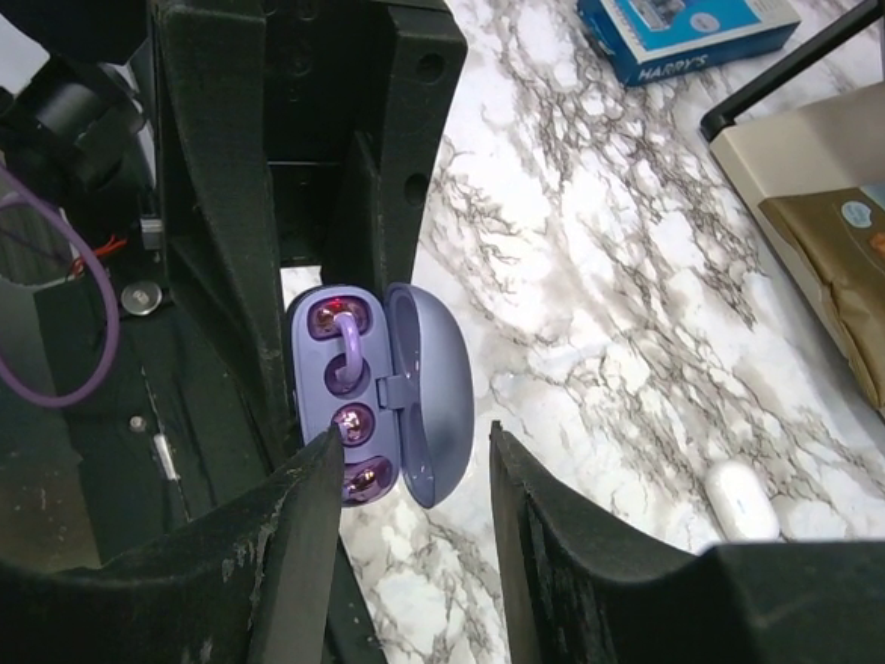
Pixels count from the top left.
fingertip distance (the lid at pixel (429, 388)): 15mm
